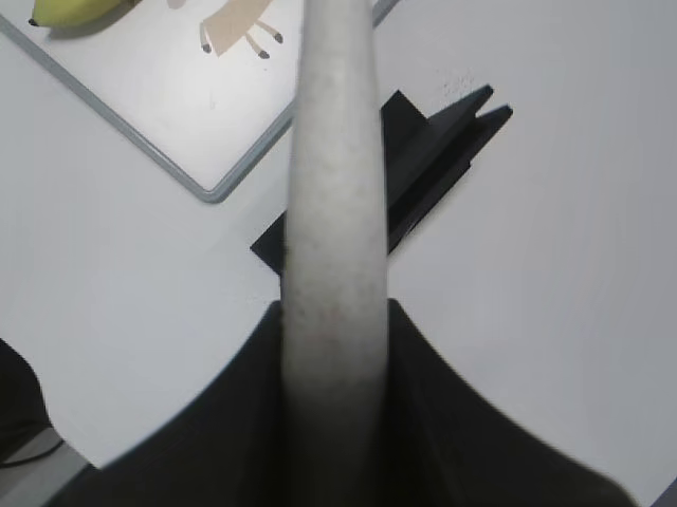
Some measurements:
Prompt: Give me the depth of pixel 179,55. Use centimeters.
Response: In camera coordinates, pixel 179,55 has a depth of 35.7 cm.

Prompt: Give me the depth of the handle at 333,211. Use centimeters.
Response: In camera coordinates, the handle at 333,211 has a depth of 9.1 cm.

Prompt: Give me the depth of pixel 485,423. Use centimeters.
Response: In camera coordinates, pixel 485,423 has a depth of 7.1 cm.

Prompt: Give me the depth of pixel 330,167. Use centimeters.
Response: In camera coordinates, pixel 330,167 has a depth of 9.2 cm.

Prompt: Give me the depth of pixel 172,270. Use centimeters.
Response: In camera coordinates, pixel 172,270 has a depth of 37.1 cm.

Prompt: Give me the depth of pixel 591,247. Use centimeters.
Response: In camera coordinates, pixel 591,247 has a depth of 40.1 cm.

